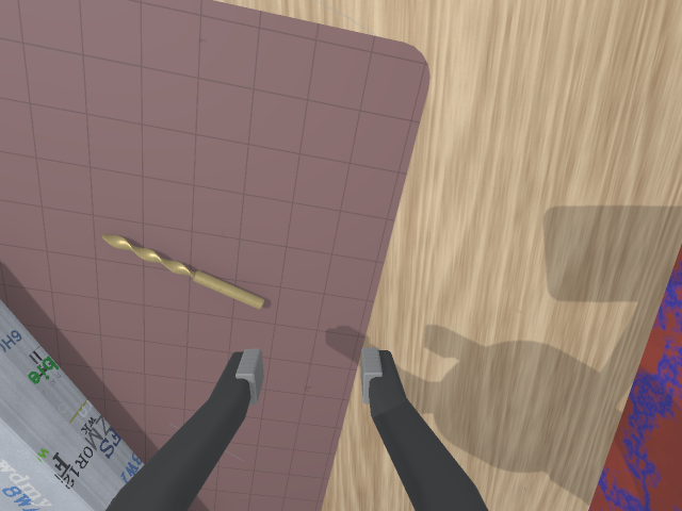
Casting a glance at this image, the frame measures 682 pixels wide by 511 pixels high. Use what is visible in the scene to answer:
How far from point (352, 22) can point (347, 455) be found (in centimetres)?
23.0

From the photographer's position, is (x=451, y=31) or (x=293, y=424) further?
(x=293, y=424)

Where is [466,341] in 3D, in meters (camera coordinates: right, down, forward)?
(0.067, 0.046, 0.209)

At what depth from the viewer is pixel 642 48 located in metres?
0.155

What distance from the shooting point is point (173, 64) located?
153 mm

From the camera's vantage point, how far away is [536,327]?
20.6cm

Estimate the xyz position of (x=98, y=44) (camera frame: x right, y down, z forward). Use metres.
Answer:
(-0.093, -0.081, 0.149)

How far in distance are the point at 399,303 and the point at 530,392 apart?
9.9cm

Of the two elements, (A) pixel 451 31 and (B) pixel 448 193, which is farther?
(B) pixel 448 193

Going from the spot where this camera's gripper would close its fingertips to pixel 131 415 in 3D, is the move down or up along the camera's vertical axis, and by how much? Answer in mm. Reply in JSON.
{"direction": "down", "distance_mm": 50}

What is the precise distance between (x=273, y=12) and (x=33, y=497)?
24.9 centimetres

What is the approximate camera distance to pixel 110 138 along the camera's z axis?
0.163 m

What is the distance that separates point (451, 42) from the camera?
0.152 meters

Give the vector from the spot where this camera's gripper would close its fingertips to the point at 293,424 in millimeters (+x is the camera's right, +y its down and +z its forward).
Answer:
(-17, 58, 79)

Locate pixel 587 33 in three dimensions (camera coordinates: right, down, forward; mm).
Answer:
(96, -86, 152)

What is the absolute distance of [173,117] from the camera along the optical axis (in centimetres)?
16.1

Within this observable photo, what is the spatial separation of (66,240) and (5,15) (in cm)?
8.9

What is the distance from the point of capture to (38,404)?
0.625 feet

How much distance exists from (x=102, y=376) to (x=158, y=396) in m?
0.031

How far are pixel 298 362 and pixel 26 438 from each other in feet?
0.421

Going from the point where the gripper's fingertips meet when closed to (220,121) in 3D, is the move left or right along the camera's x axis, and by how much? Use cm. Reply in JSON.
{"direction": "left", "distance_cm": 3.9}

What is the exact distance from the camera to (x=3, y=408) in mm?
175

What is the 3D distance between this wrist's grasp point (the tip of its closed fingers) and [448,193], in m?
0.095

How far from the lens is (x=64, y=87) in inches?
6.11
